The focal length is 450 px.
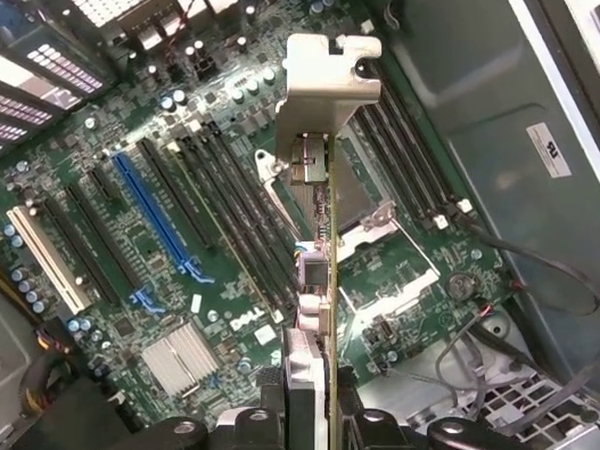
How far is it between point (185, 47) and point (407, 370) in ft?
0.961

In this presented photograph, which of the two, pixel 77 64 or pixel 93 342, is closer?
pixel 77 64

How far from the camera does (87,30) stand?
27.3 cm

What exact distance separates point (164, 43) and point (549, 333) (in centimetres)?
35.4

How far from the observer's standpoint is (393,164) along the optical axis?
0.334 m

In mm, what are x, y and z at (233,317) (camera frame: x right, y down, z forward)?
(-50, 69, 333)

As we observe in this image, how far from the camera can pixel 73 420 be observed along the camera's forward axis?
0.264m

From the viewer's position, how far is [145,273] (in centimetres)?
32.7

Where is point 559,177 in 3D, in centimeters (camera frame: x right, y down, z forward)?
(13.4, -2.5, 23.7)

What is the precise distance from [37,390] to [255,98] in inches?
9.37

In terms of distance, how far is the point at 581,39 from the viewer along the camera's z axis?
0.187m

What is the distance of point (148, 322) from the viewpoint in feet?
1.078

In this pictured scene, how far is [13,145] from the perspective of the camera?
1.002 feet

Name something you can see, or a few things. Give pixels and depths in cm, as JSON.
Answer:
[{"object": "motherboard", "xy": [180, 228], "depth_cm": 32.6}]

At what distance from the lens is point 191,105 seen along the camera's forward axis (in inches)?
12.63

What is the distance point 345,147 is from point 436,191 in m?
0.075

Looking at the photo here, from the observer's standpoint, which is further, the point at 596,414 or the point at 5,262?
the point at 5,262
